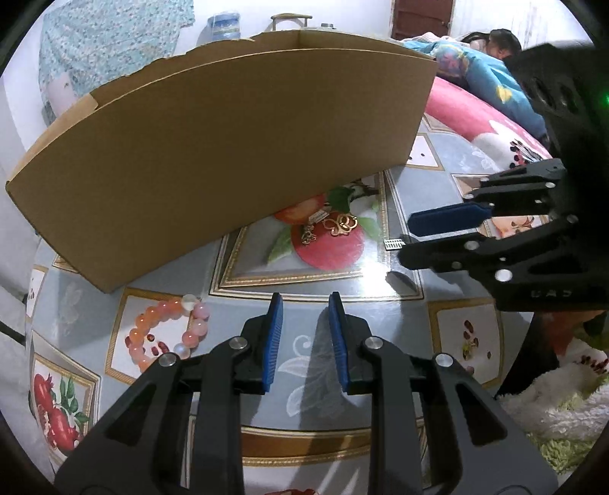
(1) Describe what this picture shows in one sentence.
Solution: Black grippers with blue-lined fingertips reach over a glossy fruit-patterned surface holding a brown cardboard box, a beaded bracelet and some small metallic jewelry, with a person lying down in the background.
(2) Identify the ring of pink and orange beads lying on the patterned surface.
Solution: It is a beaded bracelet.
(3) Please report the distance between the lens and point (455, 115).
Solution: Its depth is about 272 mm.
(4) Of the two, the box @ (228, 152) and point (388, 374), which one is farther back?
Solution: Farther: the box @ (228, 152)
(5) Point (157, 243) or point (252, 115), farther from camera?
Solution: I'd go with point (157, 243).
